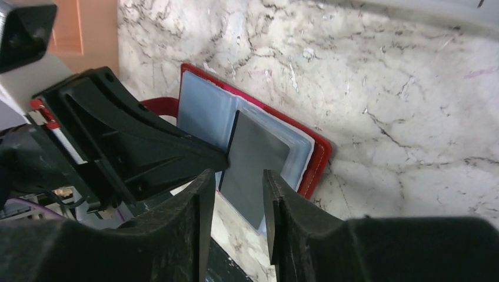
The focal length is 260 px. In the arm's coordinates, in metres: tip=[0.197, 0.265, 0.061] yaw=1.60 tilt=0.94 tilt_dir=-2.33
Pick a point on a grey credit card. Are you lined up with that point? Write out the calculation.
Grey credit card: at (259, 152)
Where the gripper would land if it went straight down: (280, 158)
Gap right in the picture: about -0.019 m
Gap up in the picture: about 0.001 m
Picture right, in the arm's axes = (cos(yaw), sin(yaw)) = (cos(1.60), sin(1.60)) = (-0.029, 1.000)
Picture up, in the arm's axes = (-sin(yaw), cos(yaw)) = (-1.000, -0.029)
Move = gap right * picture right + gap up * picture up = -0.019 * (-0.029, 1.000) + 0.001 * (-1.000, -0.029) = (0.000, -0.019) m
Target = tip + move = (0.197, 0.265) + (0.000, -0.019) = (0.197, 0.246) m
Distance to move = sqrt(0.000^2 + (-0.019)^2) = 0.019 m
Lined up (within 0.02 m)? 0.019 < 0.02, so yes
